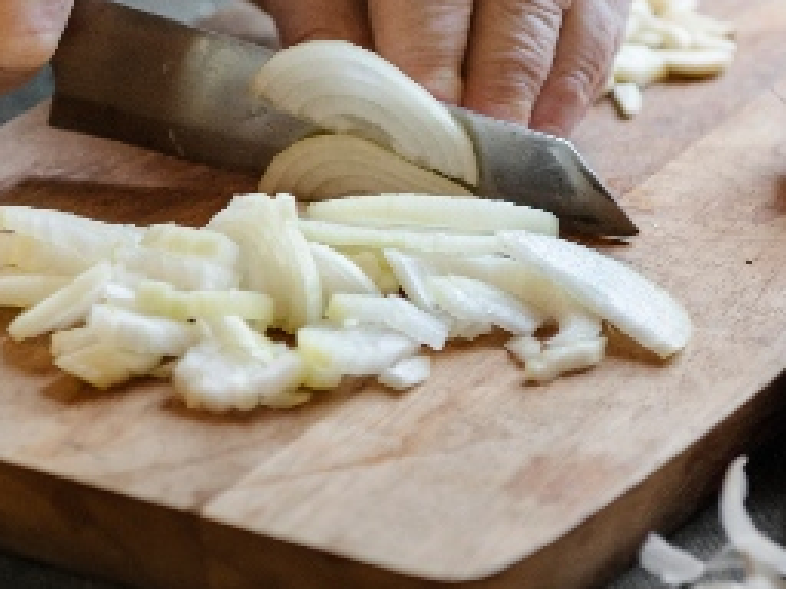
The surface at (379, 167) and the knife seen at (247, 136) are 0.052 m apart.
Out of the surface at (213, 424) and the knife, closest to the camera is the surface at (213, 424).
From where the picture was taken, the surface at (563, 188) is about 0.950 m away.
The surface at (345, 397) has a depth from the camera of 0.868 m.
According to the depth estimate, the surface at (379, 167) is 0.960 m from the camera.
